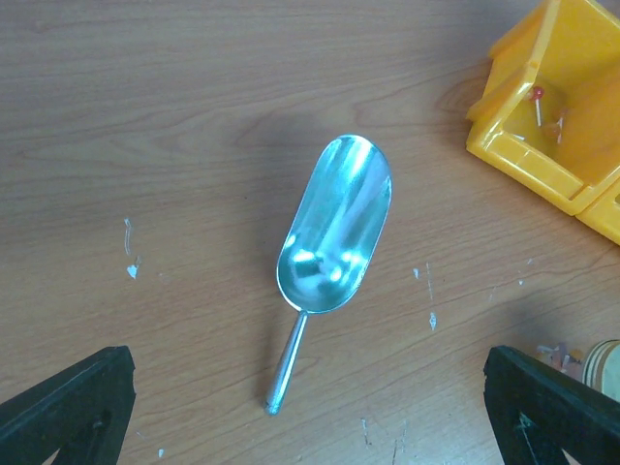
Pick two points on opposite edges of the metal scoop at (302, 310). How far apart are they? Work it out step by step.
True size ≈ 17.7 cm
Edge pixels: (265, 404), (371, 142)
Size in the image = √((371 − 265)² + (404 − 142)²) = 283 px
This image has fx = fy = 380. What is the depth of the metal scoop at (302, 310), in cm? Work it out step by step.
Distance from the camera = focal length × true size ÷ size in the image = 380 × 17.7 ÷ 283 = 23.8 cm
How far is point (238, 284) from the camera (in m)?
0.256
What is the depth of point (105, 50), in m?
0.271
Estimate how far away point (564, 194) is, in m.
0.329
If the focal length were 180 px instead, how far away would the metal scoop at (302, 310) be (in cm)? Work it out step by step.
Distance from the camera = focal length × true size ÷ size in the image = 180 × 17.7 ÷ 283 = 11.3 cm
